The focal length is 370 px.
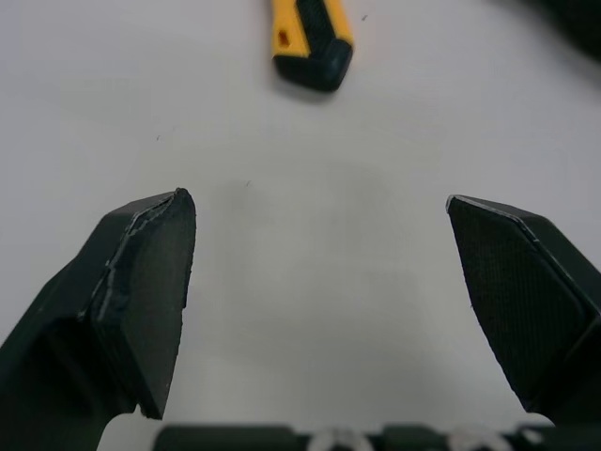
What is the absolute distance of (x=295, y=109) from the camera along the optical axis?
14.9cm

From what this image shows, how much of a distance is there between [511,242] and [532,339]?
0.018 m

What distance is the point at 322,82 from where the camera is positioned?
0.491 feet

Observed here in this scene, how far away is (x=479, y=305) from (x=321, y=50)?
116 mm

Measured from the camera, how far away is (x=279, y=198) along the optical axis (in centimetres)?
12.9

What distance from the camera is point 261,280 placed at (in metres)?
0.112

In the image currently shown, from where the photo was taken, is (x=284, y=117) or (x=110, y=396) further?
(x=284, y=117)

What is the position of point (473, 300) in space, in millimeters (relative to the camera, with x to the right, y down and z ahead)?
(41, 18, 88)

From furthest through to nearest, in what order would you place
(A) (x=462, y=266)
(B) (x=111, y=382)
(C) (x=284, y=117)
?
(C) (x=284, y=117)
(A) (x=462, y=266)
(B) (x=111, y=382)

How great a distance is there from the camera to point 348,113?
5.92 inches

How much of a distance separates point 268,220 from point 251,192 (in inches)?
0.55

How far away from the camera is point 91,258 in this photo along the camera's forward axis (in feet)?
0.199

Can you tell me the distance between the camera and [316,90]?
15.4 cm

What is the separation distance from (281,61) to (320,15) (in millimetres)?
28

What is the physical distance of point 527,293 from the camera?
0.068 m

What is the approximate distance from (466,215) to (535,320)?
0.100ft

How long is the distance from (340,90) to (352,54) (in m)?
0.019

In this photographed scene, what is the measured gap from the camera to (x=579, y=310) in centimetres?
5.7

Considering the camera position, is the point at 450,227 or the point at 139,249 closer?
the point at 139,249

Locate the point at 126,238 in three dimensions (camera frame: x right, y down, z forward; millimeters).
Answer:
(-30, 2, 64)

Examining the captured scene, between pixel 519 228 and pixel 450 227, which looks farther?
pixel 450 227

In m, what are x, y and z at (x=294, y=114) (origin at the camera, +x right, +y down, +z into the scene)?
(-0.003, -0.044, 0.149)

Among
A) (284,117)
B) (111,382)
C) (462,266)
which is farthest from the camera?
(284,117)
